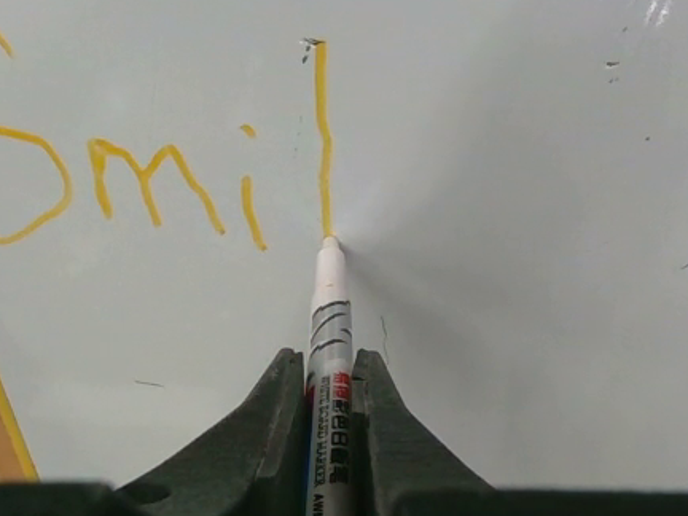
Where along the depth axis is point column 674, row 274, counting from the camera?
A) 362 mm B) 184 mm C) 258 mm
B
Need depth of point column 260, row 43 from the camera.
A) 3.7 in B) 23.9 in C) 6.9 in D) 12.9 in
C
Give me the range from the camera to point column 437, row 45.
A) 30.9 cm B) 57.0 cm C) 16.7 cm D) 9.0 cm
C
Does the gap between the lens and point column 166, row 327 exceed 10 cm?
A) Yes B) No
A
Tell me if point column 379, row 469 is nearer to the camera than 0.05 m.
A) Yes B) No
B
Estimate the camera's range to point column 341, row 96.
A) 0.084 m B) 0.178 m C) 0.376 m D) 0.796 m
B
